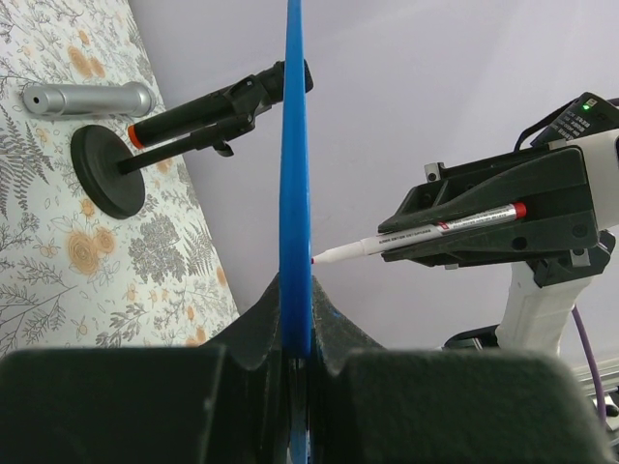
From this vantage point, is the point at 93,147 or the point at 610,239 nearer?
the point at 610,239

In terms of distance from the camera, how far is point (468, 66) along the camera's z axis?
2.346 feet

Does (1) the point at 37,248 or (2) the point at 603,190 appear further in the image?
(1) the point at 37,248

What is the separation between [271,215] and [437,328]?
43.0 cm

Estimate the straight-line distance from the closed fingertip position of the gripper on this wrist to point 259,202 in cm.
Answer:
64.3

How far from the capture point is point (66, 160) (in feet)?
1.283

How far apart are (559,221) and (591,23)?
0.717 meters

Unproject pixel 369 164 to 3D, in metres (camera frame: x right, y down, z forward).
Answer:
(0.135, -0.141, 0.755)

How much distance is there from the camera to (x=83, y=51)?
49.2cm

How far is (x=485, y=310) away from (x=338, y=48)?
24.18 inches

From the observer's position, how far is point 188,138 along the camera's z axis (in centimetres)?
43.6

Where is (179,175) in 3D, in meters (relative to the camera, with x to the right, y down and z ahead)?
(-0.220, -0.108, 0.681)

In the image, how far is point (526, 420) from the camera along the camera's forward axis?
3.0 cm

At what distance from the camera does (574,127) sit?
280 mm

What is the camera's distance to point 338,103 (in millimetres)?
743

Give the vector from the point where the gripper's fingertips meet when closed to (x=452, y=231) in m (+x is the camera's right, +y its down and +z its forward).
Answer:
(0.088, -0.020, 0.068)

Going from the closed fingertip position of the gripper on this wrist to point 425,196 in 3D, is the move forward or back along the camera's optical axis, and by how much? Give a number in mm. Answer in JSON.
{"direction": "forward", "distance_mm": 117}

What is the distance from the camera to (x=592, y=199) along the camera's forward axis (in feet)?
0.713

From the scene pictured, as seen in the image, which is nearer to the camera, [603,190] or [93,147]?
[603,190]

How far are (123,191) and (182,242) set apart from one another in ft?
0.556

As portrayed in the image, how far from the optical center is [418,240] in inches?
8.48

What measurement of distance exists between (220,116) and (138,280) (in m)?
0.221

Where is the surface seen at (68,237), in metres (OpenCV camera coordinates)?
(-0.224, 0.002, 0.360)

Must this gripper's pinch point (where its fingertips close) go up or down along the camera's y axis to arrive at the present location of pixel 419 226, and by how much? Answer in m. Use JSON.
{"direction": "up", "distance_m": 0.023}

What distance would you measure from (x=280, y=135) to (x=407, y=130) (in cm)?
25.2

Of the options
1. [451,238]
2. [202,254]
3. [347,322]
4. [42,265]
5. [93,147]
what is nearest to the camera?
[347,322]

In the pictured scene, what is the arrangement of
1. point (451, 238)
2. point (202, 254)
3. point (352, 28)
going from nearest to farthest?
point (451, 238) < point (202, 254) < point (352, 28)
